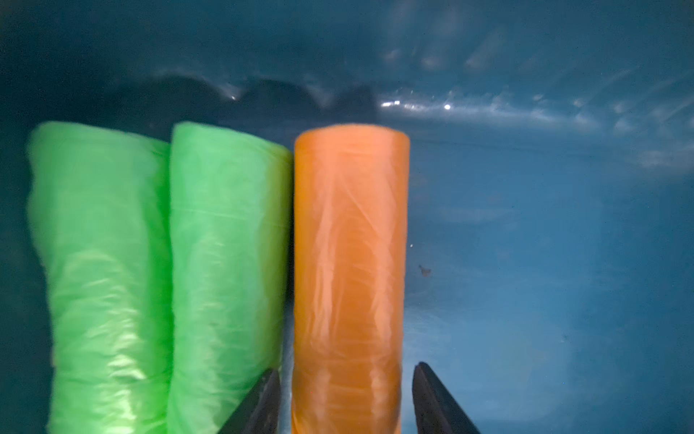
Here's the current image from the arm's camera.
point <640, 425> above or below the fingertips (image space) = below
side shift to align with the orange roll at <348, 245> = 0.2 centimetres to the right
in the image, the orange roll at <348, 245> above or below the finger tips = above
